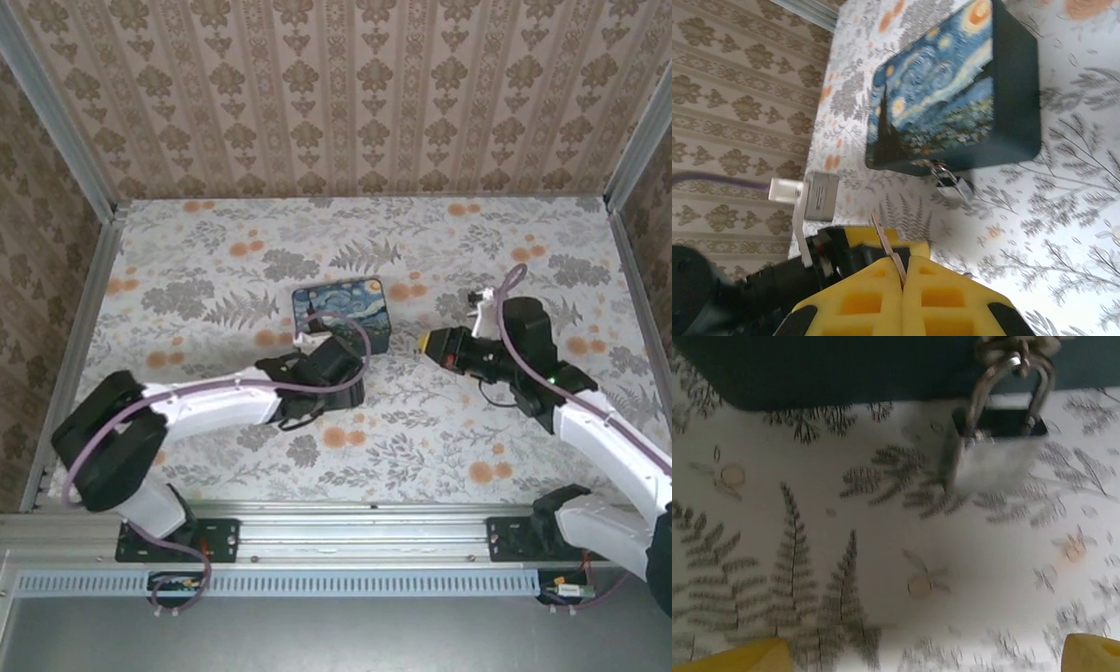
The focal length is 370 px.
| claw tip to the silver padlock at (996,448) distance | 6.2 cm |
